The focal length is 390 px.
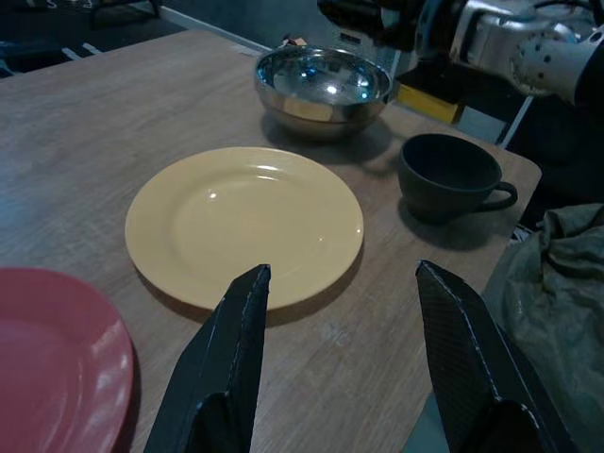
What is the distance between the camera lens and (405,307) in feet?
1.042

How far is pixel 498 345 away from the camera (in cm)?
7.3

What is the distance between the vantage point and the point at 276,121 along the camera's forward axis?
468 millimetres

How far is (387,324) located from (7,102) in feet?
1.720

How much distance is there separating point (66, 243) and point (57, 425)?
15.7 cm

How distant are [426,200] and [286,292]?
6.47 inches

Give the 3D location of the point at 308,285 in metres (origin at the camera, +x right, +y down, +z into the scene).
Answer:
(0.001, 0.047, 0.308)

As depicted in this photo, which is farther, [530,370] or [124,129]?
[124,129]

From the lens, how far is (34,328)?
25.3cm

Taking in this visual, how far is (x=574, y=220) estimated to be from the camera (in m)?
0.849

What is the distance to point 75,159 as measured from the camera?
407 millimetres

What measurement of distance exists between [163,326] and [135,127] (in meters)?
0.293

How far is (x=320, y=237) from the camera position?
13.88 inches

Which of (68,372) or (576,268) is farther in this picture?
(576,268)

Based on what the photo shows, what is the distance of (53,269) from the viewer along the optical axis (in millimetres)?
301

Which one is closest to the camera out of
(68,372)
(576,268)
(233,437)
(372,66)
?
(233,437)

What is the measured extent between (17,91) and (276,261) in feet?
1.450

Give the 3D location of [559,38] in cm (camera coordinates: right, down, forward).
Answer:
(19.5, -14.6, 29.4)

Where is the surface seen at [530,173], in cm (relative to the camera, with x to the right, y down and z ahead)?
(29.2, -7.1, 49.5)

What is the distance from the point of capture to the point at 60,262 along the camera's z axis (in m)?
0.307

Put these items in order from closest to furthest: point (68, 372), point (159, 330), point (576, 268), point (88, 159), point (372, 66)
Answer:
point (68, 372) → point (159, 330) → point (88, 159) → point (372, 66) → point (576, 268)

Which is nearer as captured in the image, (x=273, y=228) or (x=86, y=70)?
(x=273, y=228)

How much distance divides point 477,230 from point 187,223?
0.958 ft
